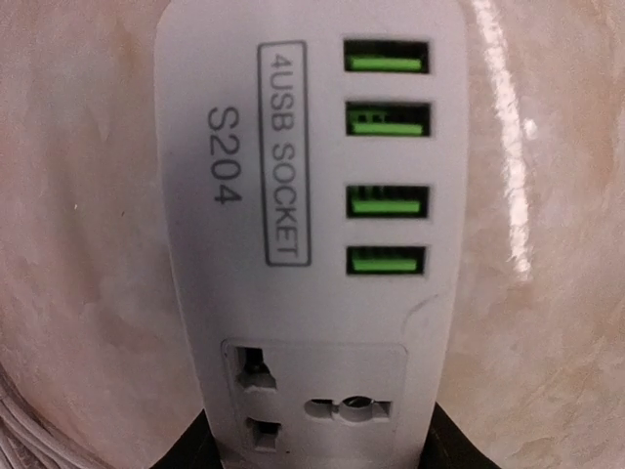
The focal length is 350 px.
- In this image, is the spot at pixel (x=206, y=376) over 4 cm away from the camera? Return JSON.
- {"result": true}
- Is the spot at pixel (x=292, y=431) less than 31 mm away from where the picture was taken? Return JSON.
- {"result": false}
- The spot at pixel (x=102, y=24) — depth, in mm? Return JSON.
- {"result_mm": 75}
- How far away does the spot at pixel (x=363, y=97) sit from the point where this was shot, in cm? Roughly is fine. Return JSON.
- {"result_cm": 5}
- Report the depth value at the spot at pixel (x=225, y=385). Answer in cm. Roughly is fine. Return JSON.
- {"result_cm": 6}
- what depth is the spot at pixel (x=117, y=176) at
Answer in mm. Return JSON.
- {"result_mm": 87}
